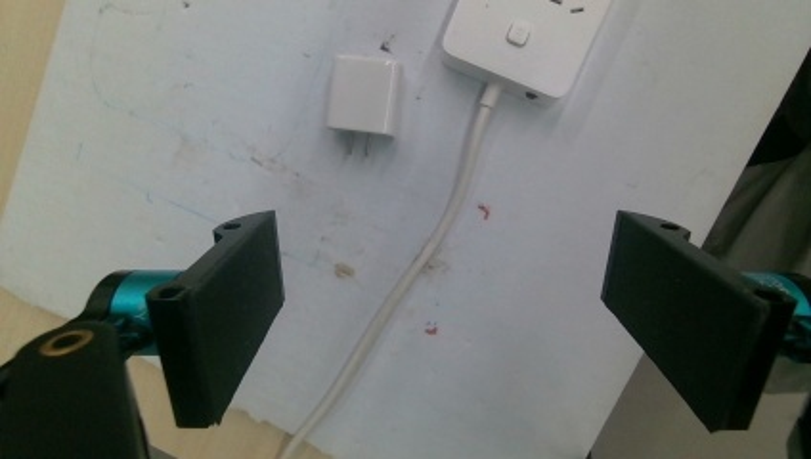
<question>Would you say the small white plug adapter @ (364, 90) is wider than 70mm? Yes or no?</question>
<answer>no</answer>
